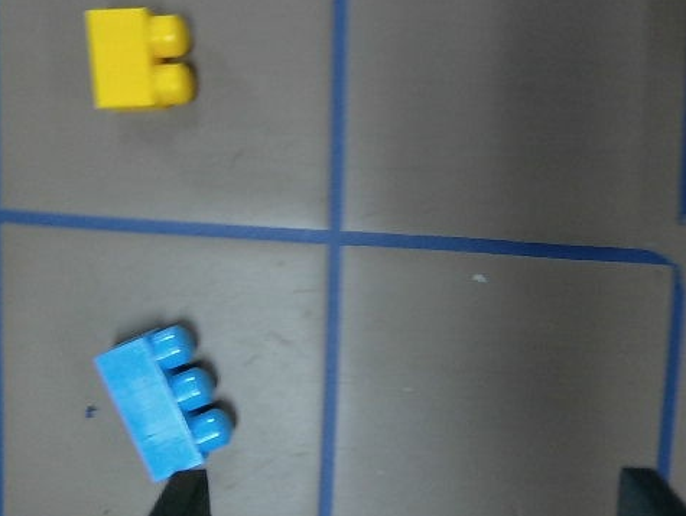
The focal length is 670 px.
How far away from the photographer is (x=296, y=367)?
48.0 centimetres

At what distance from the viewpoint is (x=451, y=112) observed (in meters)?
0.452

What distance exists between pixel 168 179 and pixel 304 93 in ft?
0.366

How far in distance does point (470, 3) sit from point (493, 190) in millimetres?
126

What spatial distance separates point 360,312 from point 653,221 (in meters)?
0.212

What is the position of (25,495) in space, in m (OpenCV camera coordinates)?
(-0.232, 0.173, 0.501)

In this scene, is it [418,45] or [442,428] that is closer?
[418,45]

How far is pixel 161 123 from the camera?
463 millimetres

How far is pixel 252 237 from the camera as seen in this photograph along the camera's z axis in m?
0.470

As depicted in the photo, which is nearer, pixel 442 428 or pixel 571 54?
pixel 571 54

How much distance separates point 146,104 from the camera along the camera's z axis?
1.417 feet

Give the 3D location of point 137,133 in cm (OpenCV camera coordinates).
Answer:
(-14.1, -8.6, 46.4)

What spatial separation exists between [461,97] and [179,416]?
11.30 inches

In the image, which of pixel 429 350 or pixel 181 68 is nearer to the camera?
pixel 181 68

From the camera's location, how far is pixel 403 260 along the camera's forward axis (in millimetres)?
466

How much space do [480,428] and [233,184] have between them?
0.805ft

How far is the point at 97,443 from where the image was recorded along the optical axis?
49.4 cm

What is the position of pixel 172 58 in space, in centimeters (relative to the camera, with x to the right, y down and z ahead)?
(-11.6, -13.5, 45.6)

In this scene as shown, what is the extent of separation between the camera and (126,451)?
0.494 m

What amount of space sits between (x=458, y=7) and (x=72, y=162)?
28.5 cm

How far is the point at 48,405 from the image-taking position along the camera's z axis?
1.615 feet
